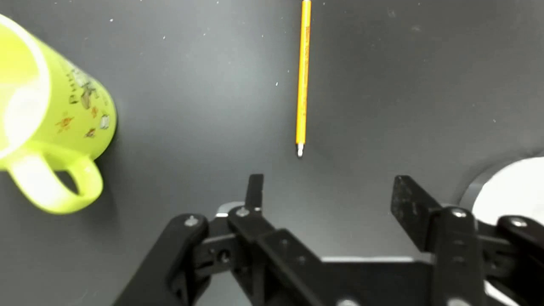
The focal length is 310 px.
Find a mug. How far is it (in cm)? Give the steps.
Pixel: (80, 97)
Endpoints: (58, 52), (58, 213)
Apparent size = 213 - 52 = 161 px
Physical size ≈ 9.7 cm
Distance from the camera = focal length × physical size / apparent size = 310 × 9.7 / 161 = 18.7 cm
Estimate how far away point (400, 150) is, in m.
0.288
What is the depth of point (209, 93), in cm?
27.1
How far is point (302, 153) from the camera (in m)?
0.278
